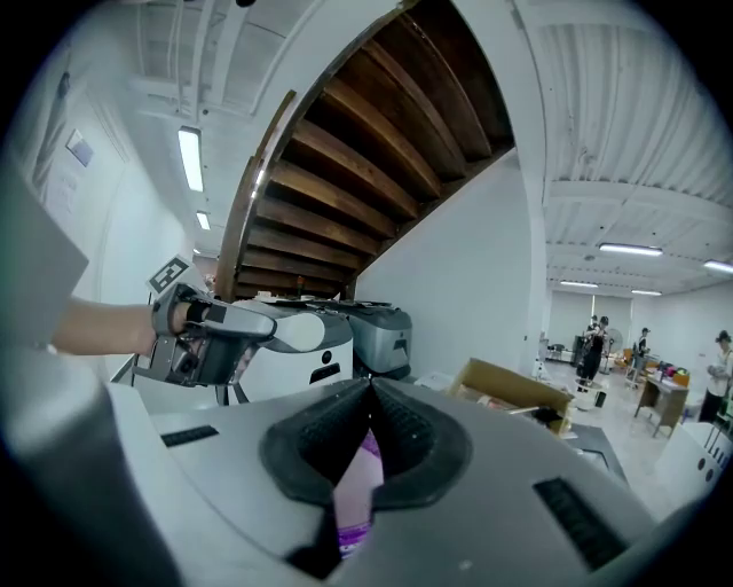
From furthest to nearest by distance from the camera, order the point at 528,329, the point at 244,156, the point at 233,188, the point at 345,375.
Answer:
the point at 233,188
the point at 244,156
the point at 528,329
the point at 345,375

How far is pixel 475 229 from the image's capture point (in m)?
1.18

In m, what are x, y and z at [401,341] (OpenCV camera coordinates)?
(0.225, 0.335, 1.217)

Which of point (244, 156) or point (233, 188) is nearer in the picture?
point (244, 156)

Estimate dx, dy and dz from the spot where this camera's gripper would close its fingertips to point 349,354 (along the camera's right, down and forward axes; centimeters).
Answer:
(-9.0, 23.2, 68.6)

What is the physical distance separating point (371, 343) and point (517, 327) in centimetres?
102.7

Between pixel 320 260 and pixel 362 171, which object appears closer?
pixel 362 171

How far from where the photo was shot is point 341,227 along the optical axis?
1.45 meters

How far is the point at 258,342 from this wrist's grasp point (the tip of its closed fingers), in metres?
0.14

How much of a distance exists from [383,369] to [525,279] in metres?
1.17

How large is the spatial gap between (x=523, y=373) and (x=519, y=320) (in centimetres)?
48.1

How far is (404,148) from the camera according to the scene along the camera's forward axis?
91.3cm

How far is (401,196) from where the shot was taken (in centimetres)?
127.4

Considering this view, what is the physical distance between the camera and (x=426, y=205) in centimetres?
141.7

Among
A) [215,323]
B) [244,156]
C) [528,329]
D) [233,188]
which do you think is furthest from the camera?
[233,188]

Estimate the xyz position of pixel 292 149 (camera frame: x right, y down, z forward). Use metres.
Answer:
(-0.440, -0.822, 0.758)

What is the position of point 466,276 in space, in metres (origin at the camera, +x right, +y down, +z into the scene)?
(0.739, -0.138, 1.222)

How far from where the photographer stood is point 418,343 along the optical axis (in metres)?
1.44

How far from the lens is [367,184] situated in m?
1.06

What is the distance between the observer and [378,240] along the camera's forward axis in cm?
173.6

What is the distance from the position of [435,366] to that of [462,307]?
528 millimetres

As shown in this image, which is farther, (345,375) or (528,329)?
(528,329)

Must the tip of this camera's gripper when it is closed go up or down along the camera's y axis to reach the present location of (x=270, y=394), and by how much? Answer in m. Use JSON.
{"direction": "down", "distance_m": 0.286}

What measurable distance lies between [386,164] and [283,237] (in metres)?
0.99

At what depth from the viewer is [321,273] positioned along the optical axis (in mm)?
1853

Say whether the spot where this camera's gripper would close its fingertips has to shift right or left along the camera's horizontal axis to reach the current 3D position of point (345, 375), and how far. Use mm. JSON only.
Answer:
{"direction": "left", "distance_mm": 109}

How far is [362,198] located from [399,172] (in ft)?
1.13
